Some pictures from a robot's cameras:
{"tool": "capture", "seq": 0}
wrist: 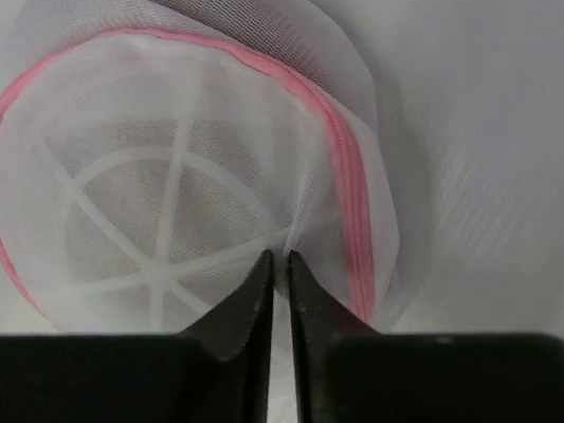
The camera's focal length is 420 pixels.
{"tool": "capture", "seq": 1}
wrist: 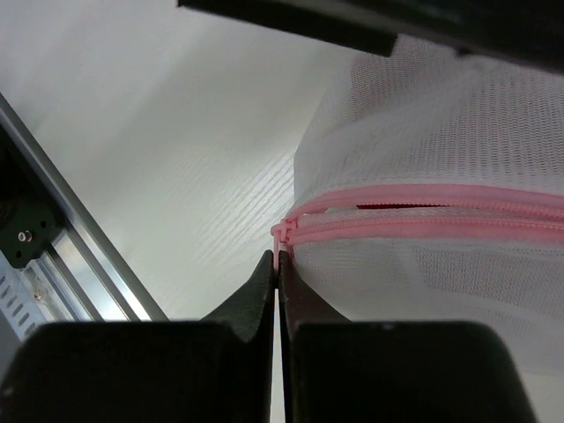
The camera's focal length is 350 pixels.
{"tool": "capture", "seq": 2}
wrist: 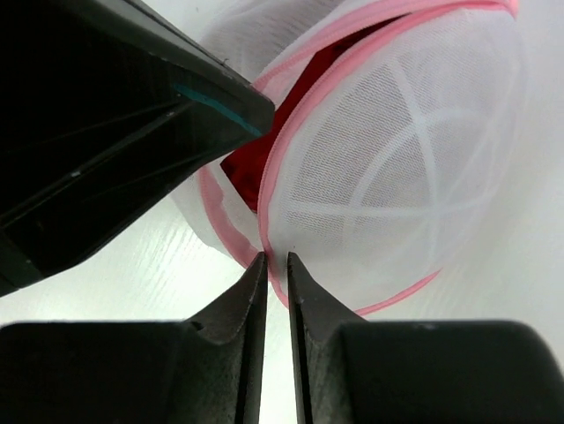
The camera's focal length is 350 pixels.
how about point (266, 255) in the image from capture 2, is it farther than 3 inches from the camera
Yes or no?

yes

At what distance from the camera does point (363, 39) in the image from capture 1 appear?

Approximately 4.7 inches.

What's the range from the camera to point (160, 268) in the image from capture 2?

I'd estimate 9.8 inches.

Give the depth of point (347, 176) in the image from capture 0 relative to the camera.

Point (347, 176) in the image from capture 0 sits about 5.2 inches away.

